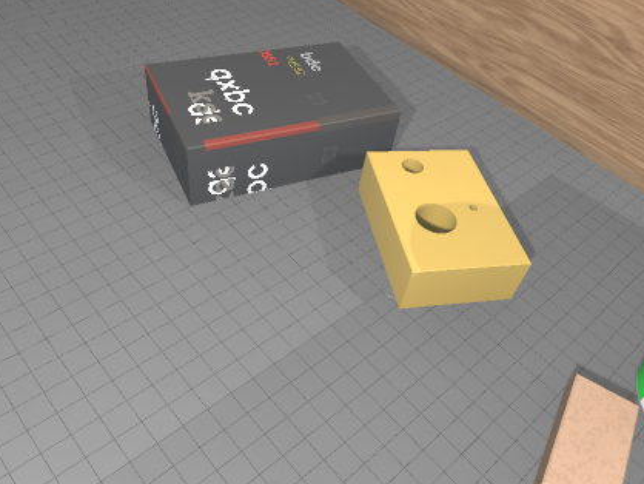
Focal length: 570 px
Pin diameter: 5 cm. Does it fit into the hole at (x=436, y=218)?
No

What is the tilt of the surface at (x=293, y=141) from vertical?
0°

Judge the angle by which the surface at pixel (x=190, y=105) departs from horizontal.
0°

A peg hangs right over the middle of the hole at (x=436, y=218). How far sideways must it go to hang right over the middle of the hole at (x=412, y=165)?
4 cm

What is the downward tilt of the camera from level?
46°

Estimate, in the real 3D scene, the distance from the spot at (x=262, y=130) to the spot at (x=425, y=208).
10 cm

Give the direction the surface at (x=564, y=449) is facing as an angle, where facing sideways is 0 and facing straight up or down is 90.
89°

